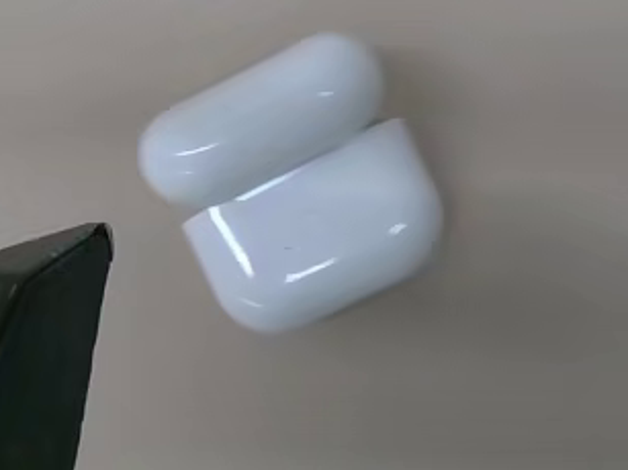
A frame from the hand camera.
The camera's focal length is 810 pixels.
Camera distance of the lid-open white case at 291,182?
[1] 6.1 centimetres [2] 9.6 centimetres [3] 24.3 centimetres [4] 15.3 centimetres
[4] 15.3 centimetres
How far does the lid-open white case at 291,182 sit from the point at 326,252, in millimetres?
16 millimetres
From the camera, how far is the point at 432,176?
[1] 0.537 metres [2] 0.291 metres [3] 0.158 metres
[3] 0.158 metres
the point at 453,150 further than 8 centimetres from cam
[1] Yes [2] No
[1] Yes
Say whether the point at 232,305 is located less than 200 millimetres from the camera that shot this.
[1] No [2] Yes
[2] Yes
